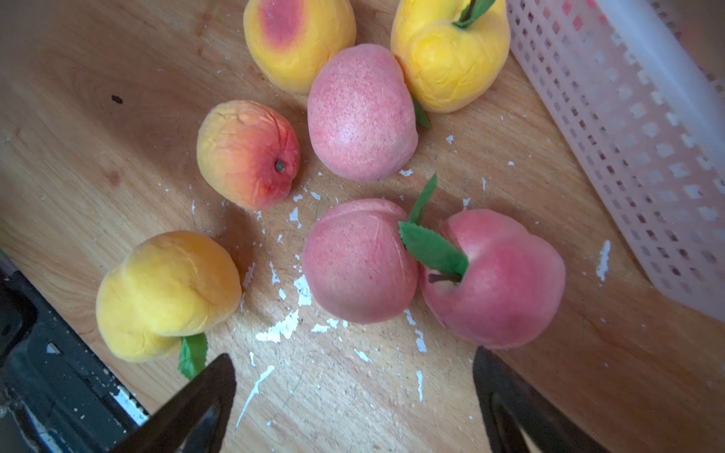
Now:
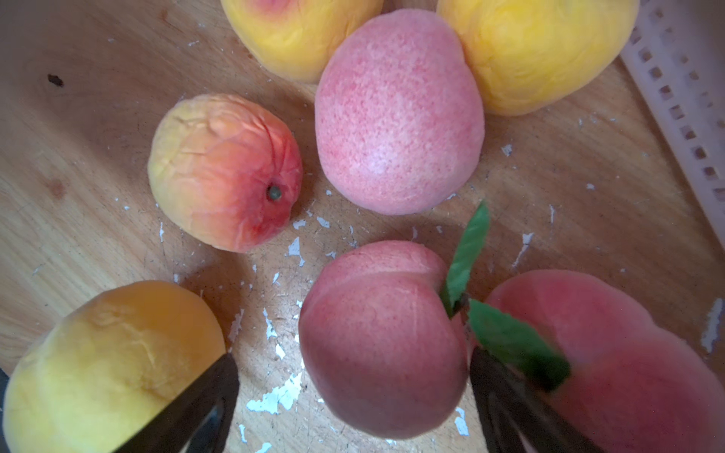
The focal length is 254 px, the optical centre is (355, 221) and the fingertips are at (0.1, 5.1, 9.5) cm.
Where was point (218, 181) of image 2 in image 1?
[243, 151]
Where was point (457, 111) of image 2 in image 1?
[391, 101]
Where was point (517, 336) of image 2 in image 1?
[433, 243]
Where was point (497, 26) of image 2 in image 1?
[420, 53]
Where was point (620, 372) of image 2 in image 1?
[491, 253]
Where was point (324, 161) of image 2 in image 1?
[313, 140]
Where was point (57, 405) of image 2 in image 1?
[136, 293]
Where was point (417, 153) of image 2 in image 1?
[369, 128]
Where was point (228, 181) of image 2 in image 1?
[250, 151]
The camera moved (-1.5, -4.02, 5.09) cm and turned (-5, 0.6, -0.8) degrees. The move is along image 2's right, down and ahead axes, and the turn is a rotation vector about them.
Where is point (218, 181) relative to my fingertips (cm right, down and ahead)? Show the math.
Match in image 1: (243, 151)
Lens distortion: small, but non-square pixels can throw off triangulation
Depth by eye ~ 10.2 cm
Right of the camera = (x - centre x) * depth / focal length = (218 - 355) * 10.2 / 254 = -5.5 cm
Down from the camera = (y - centre y) * depth / focal length = (181 - 221) * 10.2 / 254 = -1.6 cm
From the fingertips = (right, down, depth) - fingertips = (-5.5, -1.6, 10.2) - (0.1, 5.1, 9.5) = (-5.6, -6.7, 0.7) cm
If I closed now, would that point be between the fingertips? no
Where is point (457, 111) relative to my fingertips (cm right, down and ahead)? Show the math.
Match in image 1: (391, 101)
Lens distortion: small
Corrected for the turn = (391, 101) rotated by (5, -0.6, 0.8) degrees = (392, 73)
Disparity in x = 392 - 457 = -65 px
Pixels from centre = 392 - 355 = 37 px
Depth = (focal length * move right - pixels from centre * move ahead) / disparity = (254 * (-1.5) - 37 * 5.09) / (-65) = (-381 - 188.33) / (-65) = -569.33 / (-65) = 8.8 cm
Right of the camera ~ 3.5 cm
Down from the camera ~ -3.5 cm
From the fingertips = (right, down, depth) - fingertips = (3.5, -3.5, 8.8) - (0.1, 5.1, 9.5) = (3.4, -8.6, -0.7) cm
If I closed now, would that point be between the fingertips? no
